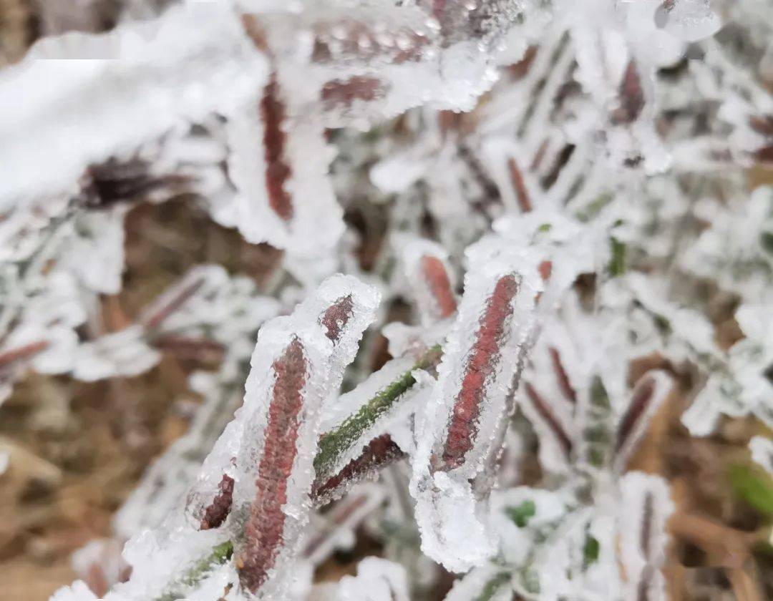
- the ice crust on branch at 473,403 how wide
- 0.4 in.
- How long do you think the ice crust on branch at 473,403 is?
- 1.5 in.
- Please report the distance between the lens and the ice crust on branch at 473,403.
- 4.9 in.
